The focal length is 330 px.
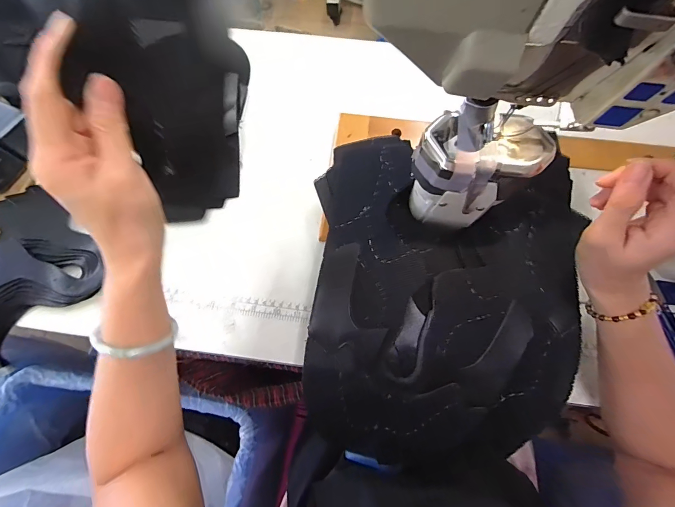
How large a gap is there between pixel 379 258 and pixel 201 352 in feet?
0.771

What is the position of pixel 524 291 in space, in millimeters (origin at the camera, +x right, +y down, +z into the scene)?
(184, 37, 321)

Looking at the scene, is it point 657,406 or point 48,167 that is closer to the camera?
point 48,167

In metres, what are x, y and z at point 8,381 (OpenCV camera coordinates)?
(-0.536, 0.208, 0.566)

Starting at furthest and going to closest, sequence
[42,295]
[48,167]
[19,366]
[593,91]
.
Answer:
1. [19,366]
2. [42,295]
3. [48,167]
4. [593,91]

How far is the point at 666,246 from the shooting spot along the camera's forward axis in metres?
0.219

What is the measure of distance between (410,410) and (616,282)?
0.206 metres

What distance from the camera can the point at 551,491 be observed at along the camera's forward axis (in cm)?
58.9

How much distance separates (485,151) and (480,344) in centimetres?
17.4

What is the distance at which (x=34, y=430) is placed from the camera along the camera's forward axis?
606mm

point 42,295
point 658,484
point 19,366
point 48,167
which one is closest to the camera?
point 48,167

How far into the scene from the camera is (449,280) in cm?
33.0

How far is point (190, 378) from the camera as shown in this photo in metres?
0.456

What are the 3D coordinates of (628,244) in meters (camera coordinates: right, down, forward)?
(0.209, -0.007, 0.232)

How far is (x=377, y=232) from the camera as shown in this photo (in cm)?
34.8

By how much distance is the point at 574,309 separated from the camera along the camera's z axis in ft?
1.058

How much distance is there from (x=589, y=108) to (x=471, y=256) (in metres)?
0.193

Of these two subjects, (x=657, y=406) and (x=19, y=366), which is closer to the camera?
(x=657, y=406)

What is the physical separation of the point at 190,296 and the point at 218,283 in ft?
0.117

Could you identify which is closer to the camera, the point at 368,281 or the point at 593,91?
the point at 593,91

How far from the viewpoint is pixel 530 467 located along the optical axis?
486 mm

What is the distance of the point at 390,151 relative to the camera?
366 mm

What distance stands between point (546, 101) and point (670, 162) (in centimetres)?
9.8
